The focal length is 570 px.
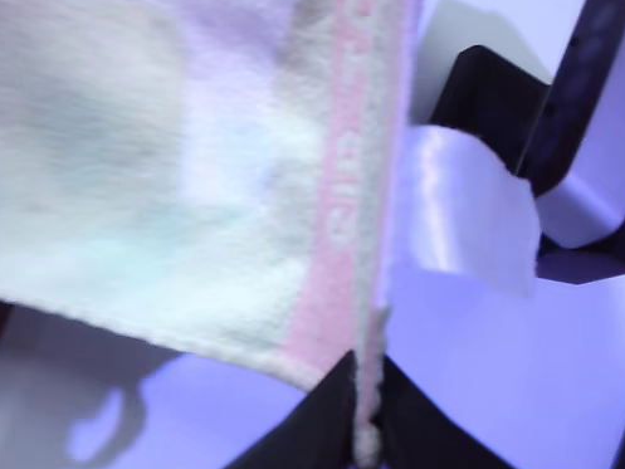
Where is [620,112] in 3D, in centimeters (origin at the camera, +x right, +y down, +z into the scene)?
(8.3, -3.3, 15.0)

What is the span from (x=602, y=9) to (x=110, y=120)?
0.163 metres

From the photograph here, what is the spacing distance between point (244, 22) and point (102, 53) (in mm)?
52

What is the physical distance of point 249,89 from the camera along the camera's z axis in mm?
216

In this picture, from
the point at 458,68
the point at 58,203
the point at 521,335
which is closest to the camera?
the point at 58,203

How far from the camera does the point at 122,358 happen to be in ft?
0.743

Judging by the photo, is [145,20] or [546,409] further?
[546,409]

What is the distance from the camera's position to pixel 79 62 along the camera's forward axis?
0.681 feet

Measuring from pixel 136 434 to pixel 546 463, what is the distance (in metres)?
0.195

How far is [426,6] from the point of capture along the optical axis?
243 mm

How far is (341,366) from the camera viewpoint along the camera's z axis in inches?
4.77

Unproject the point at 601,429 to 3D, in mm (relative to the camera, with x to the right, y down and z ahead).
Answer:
(150, 101, 286)

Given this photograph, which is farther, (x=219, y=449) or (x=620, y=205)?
(x=219, y=449)

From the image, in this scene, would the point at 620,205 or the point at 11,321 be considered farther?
the point at 11,321

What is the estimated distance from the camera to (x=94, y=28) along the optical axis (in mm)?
209

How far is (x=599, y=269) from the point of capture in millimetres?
197

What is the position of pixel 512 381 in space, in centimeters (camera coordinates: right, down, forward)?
(9.7, 7.1, 27.0)

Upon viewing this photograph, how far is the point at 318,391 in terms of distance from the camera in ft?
0.356

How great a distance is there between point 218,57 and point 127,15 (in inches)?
1.35

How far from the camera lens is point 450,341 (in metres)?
0.260

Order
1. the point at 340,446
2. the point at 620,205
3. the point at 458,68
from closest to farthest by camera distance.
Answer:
1. the point at 340,446
2. the point at 620,205
3. the point at 458,68

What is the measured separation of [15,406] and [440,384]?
0.174 m
